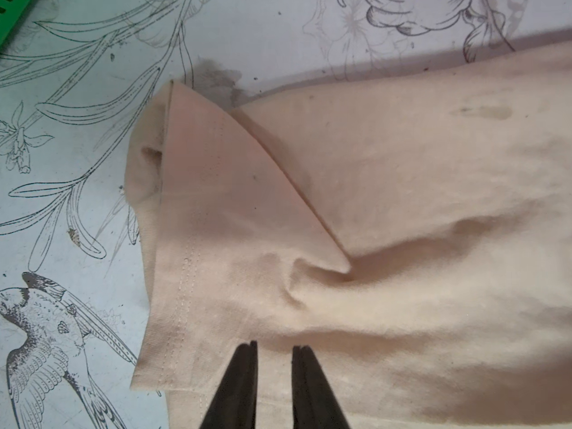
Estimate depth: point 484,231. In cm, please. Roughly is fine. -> 14
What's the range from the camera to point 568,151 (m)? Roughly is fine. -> 0.13
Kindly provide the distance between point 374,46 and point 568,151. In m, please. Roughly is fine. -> 0.10
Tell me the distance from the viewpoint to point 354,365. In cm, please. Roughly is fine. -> 15
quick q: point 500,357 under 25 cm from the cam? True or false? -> True.
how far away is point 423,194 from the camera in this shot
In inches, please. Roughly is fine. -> 6
